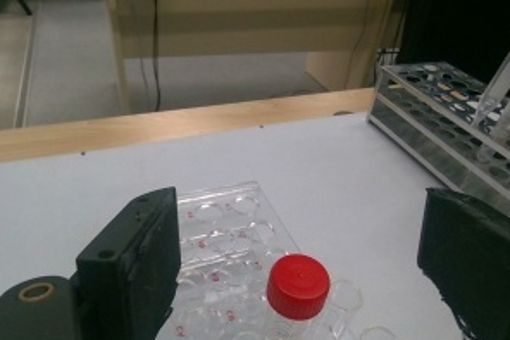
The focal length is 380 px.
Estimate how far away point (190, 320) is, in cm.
17.4
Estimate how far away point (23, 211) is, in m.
0.308
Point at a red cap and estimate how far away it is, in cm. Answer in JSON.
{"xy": [298, 285], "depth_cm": 12.4}
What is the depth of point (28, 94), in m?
1.832
